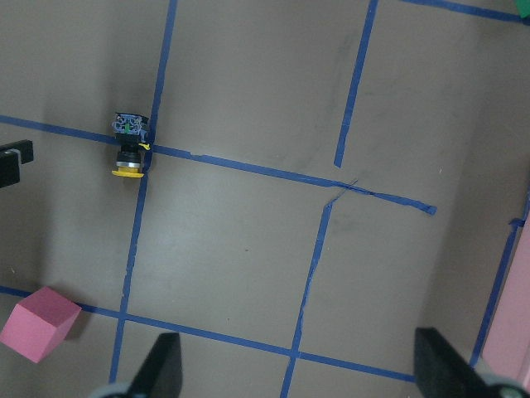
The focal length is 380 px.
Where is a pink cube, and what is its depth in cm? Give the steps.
Position in the image: (37, 324)
Edges: (13, 308), (64, 339)
Apparent size = sqrt((64 - 13)^2 + (339 - 308)^2) = 60 px
Actual size: about 8.0 cm
Distance = focal length * actual size / apparent size = 380 * 8.0 / 60 = 50.7 cm
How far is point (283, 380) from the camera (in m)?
0.53
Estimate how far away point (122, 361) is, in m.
0.54
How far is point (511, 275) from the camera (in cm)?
48.8
